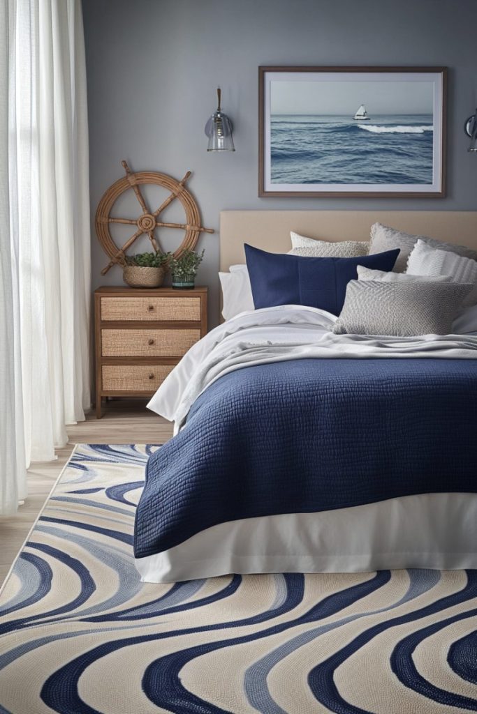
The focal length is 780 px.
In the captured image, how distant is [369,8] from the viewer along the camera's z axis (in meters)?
4.61

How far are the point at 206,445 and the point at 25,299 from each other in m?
1.48

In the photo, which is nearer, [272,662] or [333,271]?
[272,662]

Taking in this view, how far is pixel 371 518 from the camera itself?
2.45 m

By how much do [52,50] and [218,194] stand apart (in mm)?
1344

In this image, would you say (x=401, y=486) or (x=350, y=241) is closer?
(x=401, y=486)

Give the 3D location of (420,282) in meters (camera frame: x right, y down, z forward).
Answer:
(0.81, -0.33, 3.46)

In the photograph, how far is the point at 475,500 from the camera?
2469mm

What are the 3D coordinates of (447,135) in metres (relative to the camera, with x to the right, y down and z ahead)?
(1.27, -1.35, 4.73)

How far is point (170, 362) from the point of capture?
4.44m

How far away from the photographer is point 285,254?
4.20m

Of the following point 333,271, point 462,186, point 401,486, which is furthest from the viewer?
point 462,186

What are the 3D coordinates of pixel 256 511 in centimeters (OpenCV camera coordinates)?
(6, 48, 241)

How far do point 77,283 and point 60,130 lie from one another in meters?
0.83

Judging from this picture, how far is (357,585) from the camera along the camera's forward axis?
94.3 inches

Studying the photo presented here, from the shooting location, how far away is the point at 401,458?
7.95 feet

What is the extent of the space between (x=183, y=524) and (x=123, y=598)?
0.28 m

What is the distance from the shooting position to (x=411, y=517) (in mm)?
2459

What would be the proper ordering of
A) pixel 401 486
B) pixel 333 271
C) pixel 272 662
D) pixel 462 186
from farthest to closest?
1. pixel 462 186
2. pixel 333 271
3. pixel 401 486
4. pixel 272 662

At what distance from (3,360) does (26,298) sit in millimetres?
755

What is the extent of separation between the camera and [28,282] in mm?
3521

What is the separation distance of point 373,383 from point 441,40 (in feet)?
9.89

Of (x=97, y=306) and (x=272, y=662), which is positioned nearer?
(x=272, y=662)
